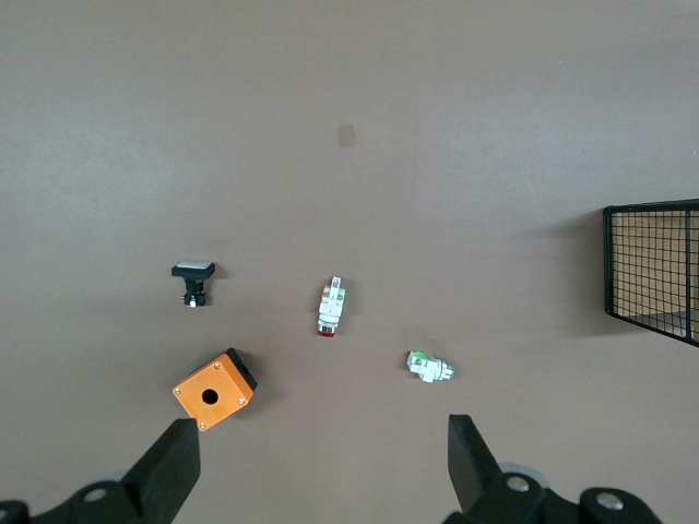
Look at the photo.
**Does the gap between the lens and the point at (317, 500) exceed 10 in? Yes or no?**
yes

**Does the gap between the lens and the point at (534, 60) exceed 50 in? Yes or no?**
no

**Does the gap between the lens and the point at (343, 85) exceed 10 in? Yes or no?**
yes

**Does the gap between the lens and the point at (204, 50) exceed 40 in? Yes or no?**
no

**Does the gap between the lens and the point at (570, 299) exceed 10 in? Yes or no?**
yes

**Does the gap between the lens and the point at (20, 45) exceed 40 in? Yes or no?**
no

